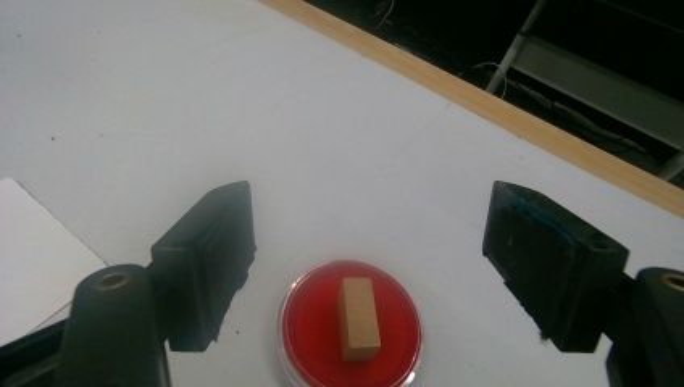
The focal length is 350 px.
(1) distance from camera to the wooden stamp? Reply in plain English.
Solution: The camera is separated from the wooden stamp by 0.166 m.
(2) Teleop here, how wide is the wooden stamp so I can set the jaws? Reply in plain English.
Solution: The breadth of the wooden stamp is about 0.017 m.
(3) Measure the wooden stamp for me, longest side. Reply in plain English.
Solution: Measured end to end, the wooden stamp is approximately 0.038 m.
